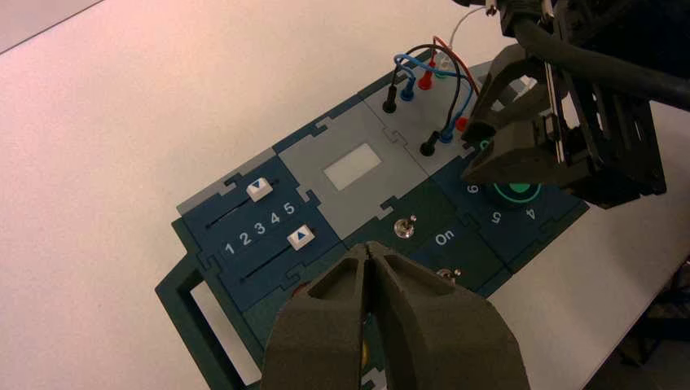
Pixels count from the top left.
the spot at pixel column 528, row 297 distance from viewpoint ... 372 mm.
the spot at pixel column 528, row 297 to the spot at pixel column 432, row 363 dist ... 359 mm.
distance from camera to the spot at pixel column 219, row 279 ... 286 mm.
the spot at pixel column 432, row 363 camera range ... 69 mm.
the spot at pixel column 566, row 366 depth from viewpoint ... 352 mm.
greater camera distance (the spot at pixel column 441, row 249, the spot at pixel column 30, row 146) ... The spot at pixel column 30, row 146.
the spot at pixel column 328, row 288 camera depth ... 93 mm.
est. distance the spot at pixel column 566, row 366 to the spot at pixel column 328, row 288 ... 375 mm.
